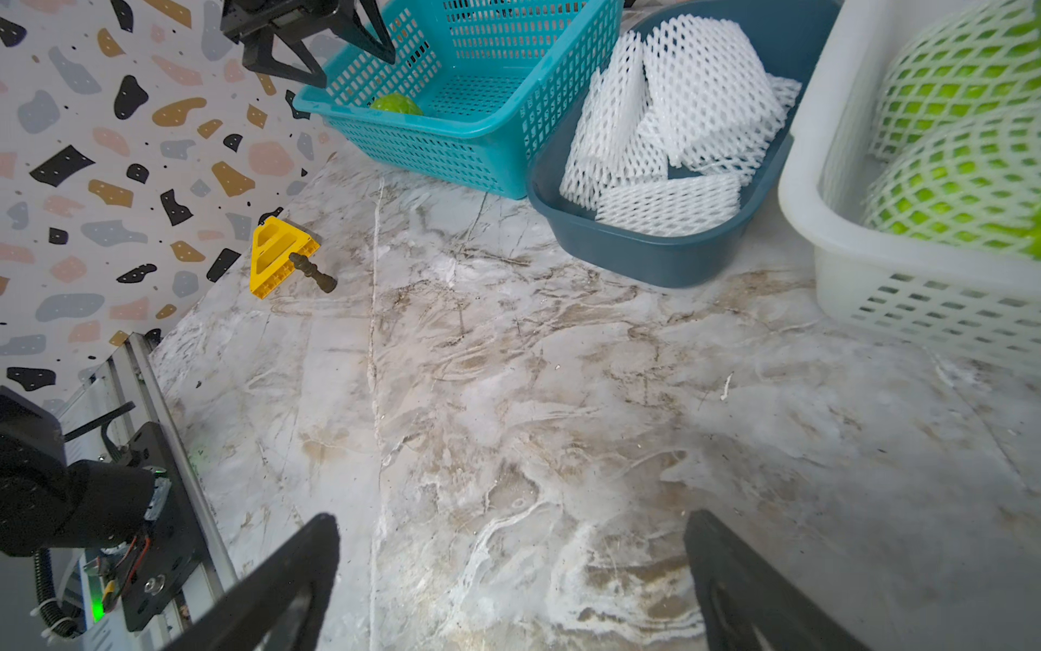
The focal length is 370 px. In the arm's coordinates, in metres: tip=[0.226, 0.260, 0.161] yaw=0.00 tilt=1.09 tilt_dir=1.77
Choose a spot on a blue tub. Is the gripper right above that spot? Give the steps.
Blue tub: at (648, 254)
Going straight down, the gripper lands at: (603, 562)
Error right in the image ≈ 0.057 m
Error up in the image ≈ 0.153 m
Image right, in the arm's axes = (cos(yaw), sin(yaw)) = (cos(0.00), sin(0.00)) = (1.000, 0.000)
Image up, in the arm's axes = (-sin(yaw), cos(yaw)) = (0.000, 1.000)
Move = error right × image right + error up × image up = 0.057 × (1.000, 0.000) + 0.153 × (0.000, 1.000) = (0.057, 0.153) m
New position = tip + move = (0.226, 0.260) + (0.057, 0.153) = (0.283, 0.413) m
Distance to move = √(0.057² + 0.153²) = 0.163 m
Lined up (within 0.02 m)? 0.163 ≥ 0.02, so no
